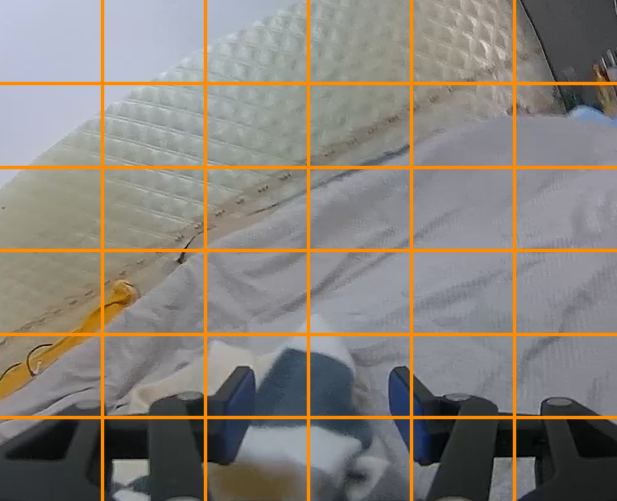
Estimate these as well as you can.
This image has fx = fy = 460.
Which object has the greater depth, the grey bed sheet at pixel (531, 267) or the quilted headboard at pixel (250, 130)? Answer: The quilted headboard
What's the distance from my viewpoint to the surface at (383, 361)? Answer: Approx. 45.8 centimetres
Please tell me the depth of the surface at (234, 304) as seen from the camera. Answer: Approx. 72.4 centimetres
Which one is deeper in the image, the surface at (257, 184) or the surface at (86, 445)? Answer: The surface at (257, 184)
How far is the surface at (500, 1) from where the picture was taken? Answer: Approx. 96.7 centimetres
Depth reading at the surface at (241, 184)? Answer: Approx. 102.8 centimetres
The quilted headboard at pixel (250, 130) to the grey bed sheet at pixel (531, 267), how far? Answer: Approx. 72.4 centimetres
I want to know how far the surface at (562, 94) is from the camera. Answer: Approx. 103.3 centimetres
